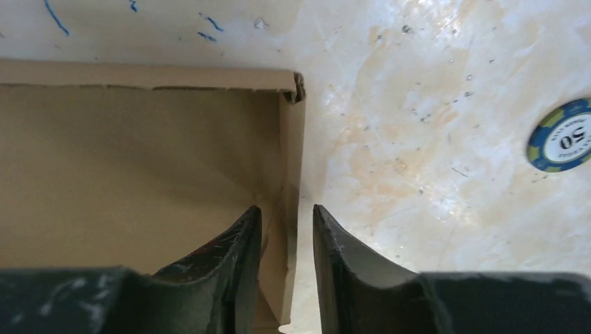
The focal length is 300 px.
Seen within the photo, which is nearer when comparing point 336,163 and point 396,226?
point 336,163

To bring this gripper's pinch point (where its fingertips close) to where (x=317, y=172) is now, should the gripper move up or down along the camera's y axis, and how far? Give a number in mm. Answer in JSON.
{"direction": "up", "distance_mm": 19}

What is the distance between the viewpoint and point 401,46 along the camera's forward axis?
0.120 m

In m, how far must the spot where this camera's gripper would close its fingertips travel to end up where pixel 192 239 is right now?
0.058

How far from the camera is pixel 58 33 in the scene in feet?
0.355

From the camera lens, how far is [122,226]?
155 mm

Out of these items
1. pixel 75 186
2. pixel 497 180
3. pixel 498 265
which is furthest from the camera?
pixel 498 265

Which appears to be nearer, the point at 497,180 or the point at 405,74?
the point at 405,74

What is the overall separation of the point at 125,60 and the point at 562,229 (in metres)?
0.257

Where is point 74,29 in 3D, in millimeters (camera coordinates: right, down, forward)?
(-80, -51, 108)

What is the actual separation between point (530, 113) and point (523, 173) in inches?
1.46

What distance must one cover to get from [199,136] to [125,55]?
4.1 centimetres

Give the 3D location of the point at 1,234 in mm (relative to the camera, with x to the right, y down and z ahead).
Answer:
(-149, 33, 151)

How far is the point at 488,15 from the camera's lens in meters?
0.116

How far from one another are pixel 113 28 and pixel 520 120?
179mm

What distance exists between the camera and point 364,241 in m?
0.179

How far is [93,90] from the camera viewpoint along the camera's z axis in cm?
11.8

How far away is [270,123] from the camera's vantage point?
132mm

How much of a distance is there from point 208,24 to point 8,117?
0.090 m

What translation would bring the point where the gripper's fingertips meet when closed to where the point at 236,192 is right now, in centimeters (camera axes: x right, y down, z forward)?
(-2.5, -0.9, 0.1)

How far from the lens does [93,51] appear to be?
0.368 feet

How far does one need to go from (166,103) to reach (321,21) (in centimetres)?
7.0

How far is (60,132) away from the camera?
12.5 centimetres

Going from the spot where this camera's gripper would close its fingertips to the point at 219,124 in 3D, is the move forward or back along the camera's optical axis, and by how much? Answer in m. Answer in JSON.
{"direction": "back", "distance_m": 0.019}

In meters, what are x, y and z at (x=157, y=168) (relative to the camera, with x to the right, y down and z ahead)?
(-0.064, 0.000, 0.139)

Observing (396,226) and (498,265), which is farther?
(498,265)

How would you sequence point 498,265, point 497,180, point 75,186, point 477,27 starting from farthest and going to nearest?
point 498,265 → point 497,180 → point 75,186 → point 477,27
